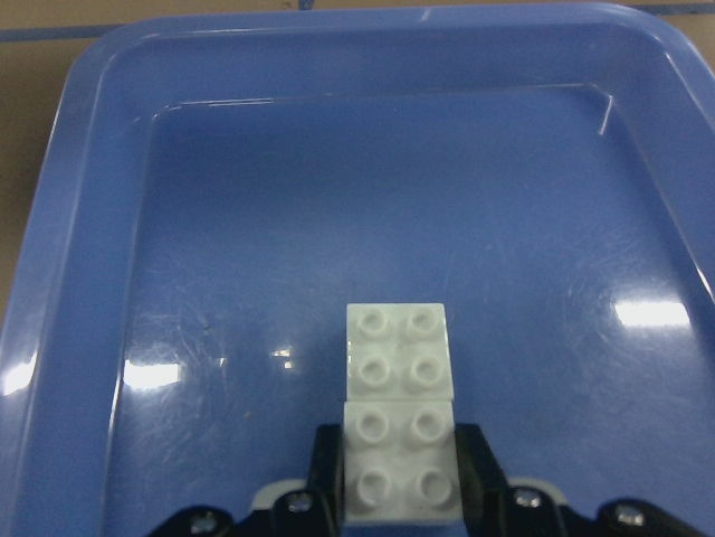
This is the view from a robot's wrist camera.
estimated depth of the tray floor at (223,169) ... 23 cm
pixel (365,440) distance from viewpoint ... 15 cm
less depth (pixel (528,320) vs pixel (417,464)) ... pixel (417,464)
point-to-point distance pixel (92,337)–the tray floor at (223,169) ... 9 cm
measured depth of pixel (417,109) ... 25 cm
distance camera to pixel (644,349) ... 19 cm
